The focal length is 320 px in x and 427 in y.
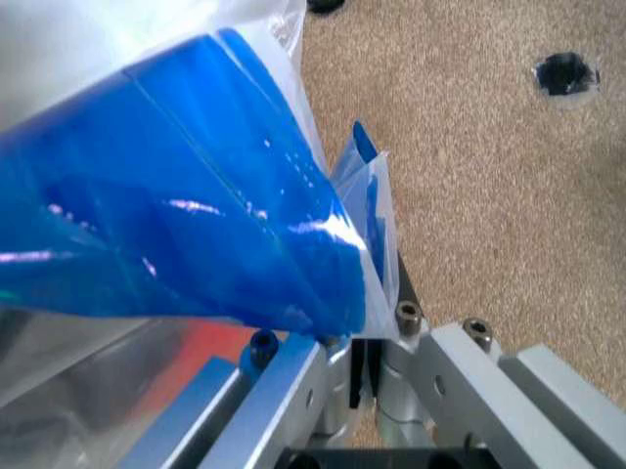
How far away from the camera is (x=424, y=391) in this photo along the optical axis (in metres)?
0.08

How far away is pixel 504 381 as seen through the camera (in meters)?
0.07

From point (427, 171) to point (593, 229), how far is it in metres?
0.16

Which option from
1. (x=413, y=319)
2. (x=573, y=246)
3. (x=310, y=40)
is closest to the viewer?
(x=413, y=319)

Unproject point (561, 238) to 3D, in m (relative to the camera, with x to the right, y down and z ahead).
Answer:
(0.245, 0.002, 0.305)

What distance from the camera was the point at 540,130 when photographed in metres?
0.33

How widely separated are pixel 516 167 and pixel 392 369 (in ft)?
1.03

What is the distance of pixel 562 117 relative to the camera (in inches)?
13.12

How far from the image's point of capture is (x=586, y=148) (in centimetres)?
32.3

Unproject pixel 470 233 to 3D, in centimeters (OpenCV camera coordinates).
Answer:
(16.1, -0.3, 31.6)

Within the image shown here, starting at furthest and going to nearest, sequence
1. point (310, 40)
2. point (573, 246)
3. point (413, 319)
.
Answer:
point (310, 40)
point (573, 246)
point (413, 319)

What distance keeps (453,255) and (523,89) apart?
0.551 feet

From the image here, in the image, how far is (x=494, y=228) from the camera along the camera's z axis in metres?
0.31

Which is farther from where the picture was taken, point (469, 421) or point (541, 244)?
point (541, 244)

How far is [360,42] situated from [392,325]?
354mm

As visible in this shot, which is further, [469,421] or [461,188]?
[461,188]

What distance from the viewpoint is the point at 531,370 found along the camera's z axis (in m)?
0.07

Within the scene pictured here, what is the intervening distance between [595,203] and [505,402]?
0.35 metres

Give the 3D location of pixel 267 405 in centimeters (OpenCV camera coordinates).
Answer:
(-0.9, 2.6, 6.5)

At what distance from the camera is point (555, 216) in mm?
311

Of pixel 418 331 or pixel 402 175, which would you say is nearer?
pixel 418 331

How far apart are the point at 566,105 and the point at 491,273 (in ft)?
0.55

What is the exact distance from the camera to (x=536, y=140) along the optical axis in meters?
0.33
